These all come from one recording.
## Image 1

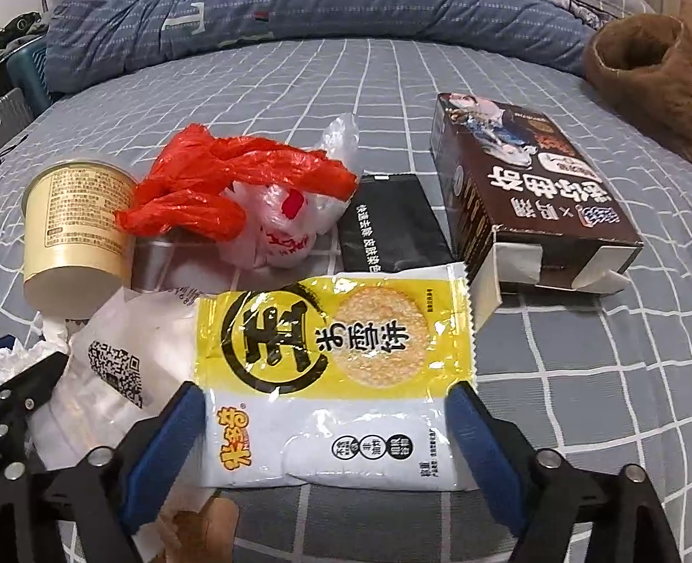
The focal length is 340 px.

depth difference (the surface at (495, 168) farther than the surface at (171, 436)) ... 7.5 cm
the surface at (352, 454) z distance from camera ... 10.1 cm
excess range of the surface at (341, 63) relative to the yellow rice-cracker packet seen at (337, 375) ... 37.2 cm
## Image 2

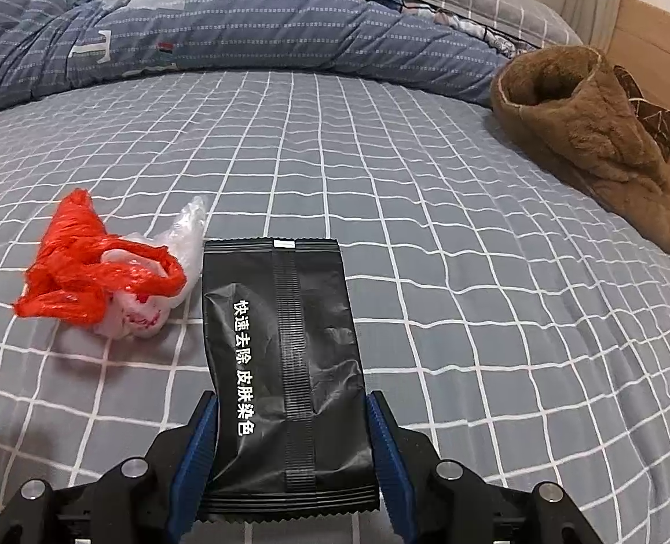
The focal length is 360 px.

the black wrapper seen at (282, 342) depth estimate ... 12.6 cm
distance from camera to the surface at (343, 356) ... 12.6 cm
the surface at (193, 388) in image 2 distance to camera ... 18.1 cm
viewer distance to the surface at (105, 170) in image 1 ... 14.5 cm
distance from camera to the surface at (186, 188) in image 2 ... 32.1 cm
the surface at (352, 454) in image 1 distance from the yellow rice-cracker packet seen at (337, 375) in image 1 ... 2.7 cm
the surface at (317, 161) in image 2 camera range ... 39.3 cm
